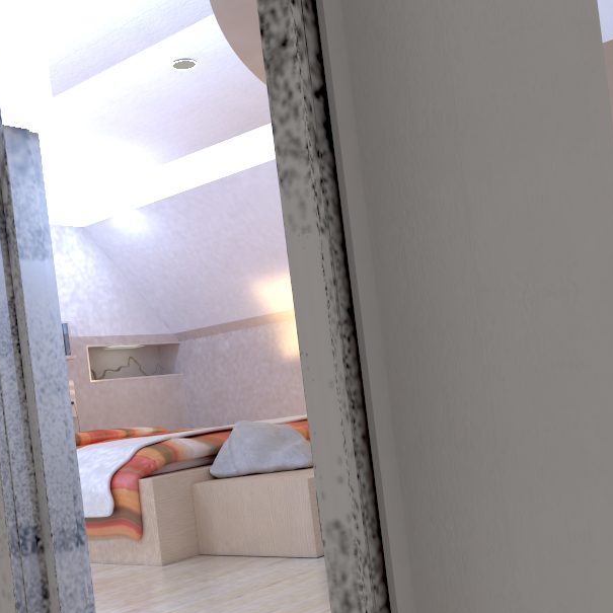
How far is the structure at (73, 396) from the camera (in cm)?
704.4
